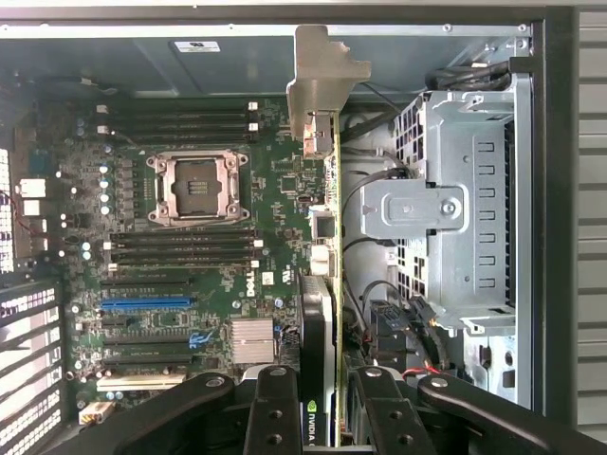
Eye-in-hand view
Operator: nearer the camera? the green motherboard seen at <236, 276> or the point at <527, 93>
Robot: point at <527, 93>
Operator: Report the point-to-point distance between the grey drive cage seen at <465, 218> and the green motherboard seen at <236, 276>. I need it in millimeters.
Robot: 225
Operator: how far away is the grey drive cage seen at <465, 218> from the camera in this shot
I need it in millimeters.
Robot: 311
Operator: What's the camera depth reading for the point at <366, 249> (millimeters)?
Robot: 400
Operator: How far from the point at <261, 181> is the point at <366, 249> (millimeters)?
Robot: 132
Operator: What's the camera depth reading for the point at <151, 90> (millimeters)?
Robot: 366
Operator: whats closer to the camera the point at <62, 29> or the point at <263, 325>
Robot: point at <62, 29>
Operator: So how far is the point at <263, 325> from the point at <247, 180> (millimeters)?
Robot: 150
